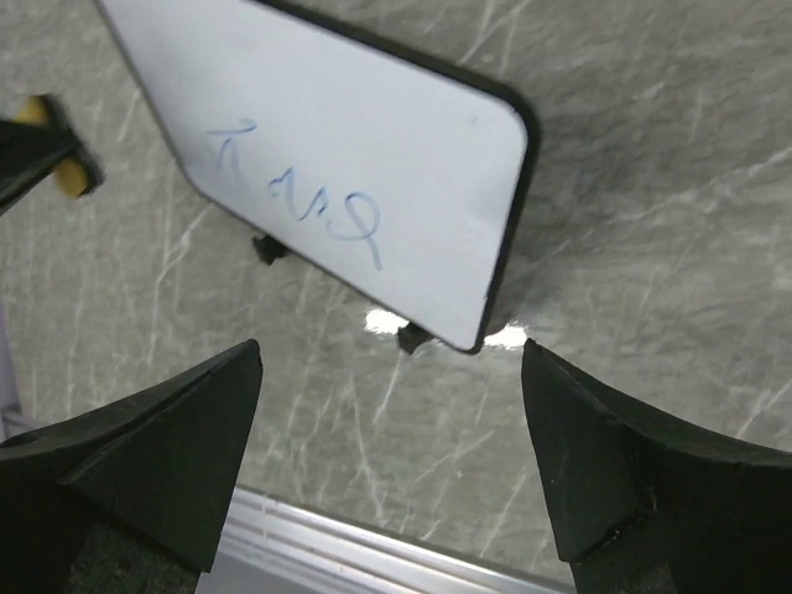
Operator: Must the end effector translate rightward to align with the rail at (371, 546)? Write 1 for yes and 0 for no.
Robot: 0
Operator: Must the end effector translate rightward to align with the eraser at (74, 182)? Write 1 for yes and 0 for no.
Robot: 0
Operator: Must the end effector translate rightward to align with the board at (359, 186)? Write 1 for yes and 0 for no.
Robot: 0
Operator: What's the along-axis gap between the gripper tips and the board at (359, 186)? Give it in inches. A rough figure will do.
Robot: The fingertips would draw level with the board at (359, 186) after a forward move of 6 in.
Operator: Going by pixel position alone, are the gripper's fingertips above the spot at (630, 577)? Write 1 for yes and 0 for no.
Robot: 1.
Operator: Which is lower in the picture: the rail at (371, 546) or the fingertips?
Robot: In the picture, the rail at (371, 546) appears lower than the fingertips.
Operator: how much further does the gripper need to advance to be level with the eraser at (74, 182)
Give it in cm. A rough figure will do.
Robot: In the pointing direction, the distance still to close between the jaws and the eraser at (74, 182) is 22 cm.
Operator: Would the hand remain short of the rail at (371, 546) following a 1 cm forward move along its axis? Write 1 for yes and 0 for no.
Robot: 1
